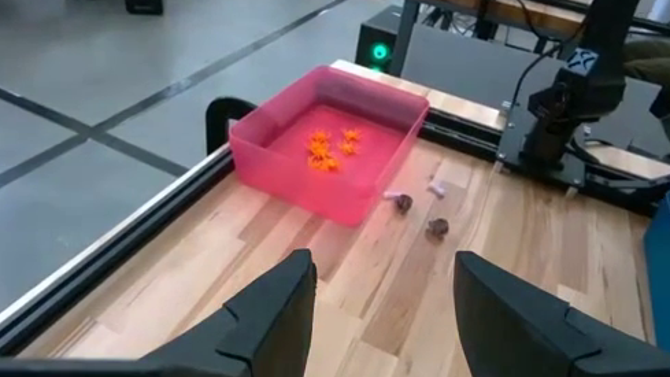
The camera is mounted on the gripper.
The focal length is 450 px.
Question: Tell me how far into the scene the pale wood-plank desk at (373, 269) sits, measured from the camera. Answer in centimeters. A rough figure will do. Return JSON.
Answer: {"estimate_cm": 47}

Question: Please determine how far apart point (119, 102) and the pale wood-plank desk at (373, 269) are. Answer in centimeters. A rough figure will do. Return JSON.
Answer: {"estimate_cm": 225}

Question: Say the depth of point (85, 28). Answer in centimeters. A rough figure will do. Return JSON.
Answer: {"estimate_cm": 300}

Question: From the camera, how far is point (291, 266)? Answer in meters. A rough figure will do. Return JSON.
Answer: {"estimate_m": 0.09}

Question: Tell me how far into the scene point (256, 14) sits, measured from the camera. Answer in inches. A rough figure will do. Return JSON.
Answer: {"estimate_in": 142}

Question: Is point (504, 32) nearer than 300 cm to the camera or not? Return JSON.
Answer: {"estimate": true}

